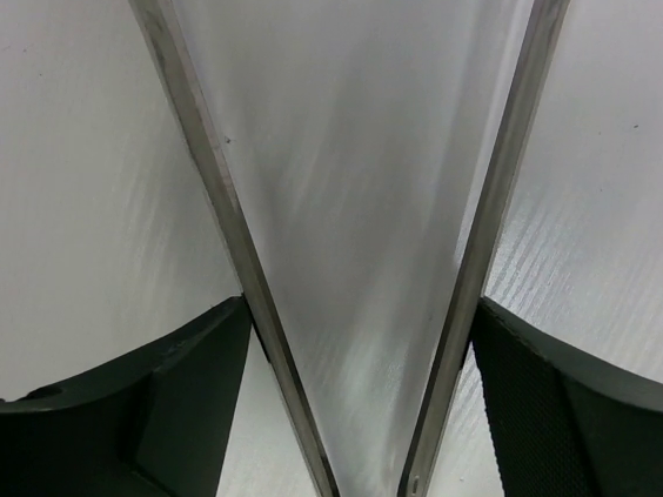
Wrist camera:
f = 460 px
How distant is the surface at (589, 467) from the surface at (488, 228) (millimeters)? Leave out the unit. 86
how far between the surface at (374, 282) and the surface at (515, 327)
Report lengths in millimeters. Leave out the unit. 51
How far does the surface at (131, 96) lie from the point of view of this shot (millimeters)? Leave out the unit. 140
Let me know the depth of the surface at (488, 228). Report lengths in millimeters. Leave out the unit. 145
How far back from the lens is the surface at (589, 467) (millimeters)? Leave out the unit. 71
